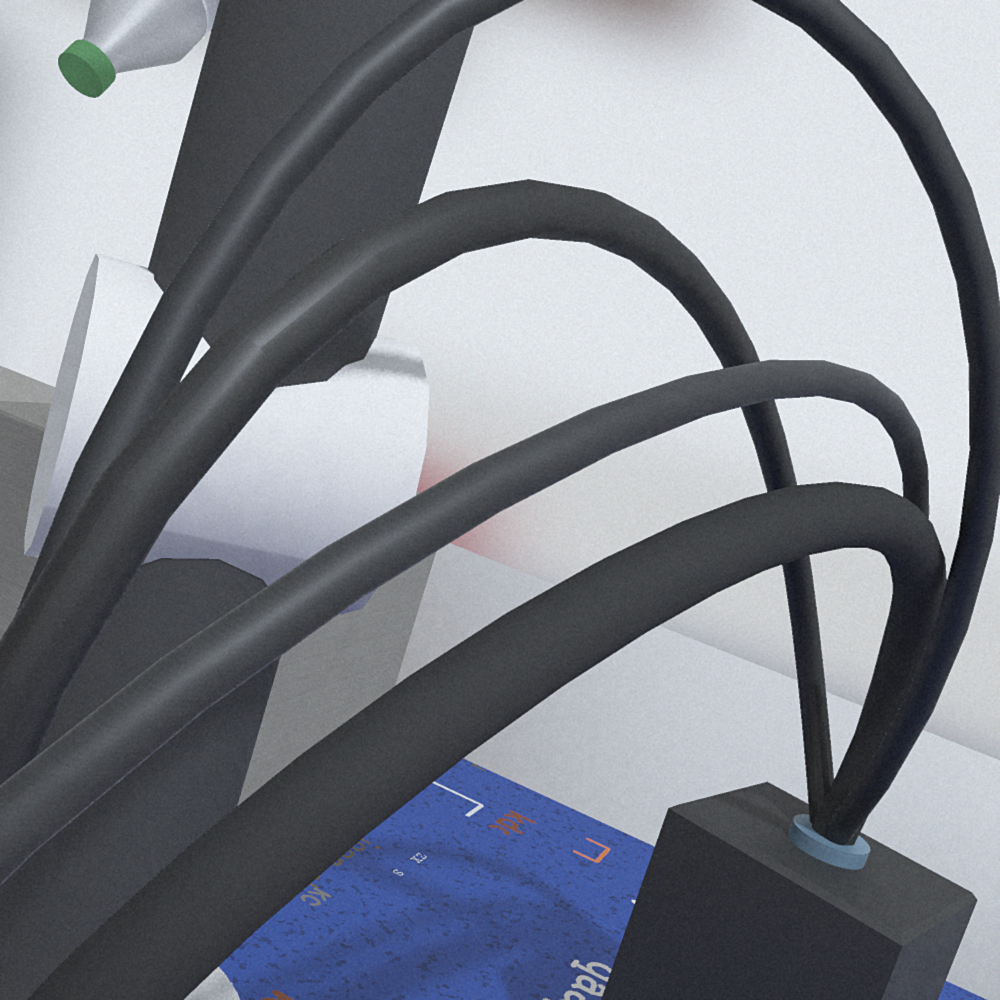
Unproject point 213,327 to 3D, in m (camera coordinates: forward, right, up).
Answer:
(0.273, -0.064, 0.038)

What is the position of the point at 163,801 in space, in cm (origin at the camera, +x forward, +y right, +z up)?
(29.6, -8.1, -7.3)

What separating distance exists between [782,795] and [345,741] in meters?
0.29

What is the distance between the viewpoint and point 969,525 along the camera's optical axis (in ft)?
0.97

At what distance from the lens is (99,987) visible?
0.474 ft

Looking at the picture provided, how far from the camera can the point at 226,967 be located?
42.2 centimetres

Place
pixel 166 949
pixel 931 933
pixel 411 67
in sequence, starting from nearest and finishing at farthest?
1. pixel 166 949
2. pixel 411 67
3. pixel 931 933

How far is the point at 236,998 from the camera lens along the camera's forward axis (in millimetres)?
351

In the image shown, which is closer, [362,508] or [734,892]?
[362,508]

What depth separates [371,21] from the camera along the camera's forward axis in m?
0.26

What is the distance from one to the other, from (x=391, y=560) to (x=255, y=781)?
1592 mm

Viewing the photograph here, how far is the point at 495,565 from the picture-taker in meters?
4.74

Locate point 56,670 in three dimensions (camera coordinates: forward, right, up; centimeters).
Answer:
(12.9, -4.7, -1.8)

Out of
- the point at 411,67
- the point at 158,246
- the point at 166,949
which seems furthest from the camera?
the point at 158,246

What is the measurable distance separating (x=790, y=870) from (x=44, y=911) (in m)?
0.20

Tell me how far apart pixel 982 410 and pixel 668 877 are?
0.18m

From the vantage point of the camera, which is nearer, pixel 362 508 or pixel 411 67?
pixel 411 67

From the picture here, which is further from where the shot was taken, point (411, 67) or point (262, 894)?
point (411, 67)

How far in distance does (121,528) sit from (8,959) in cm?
22.0

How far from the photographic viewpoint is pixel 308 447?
0.914 ft

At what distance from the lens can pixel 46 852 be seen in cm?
29.7

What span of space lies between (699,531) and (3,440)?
1.54 metres

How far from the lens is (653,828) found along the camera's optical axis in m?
2.63
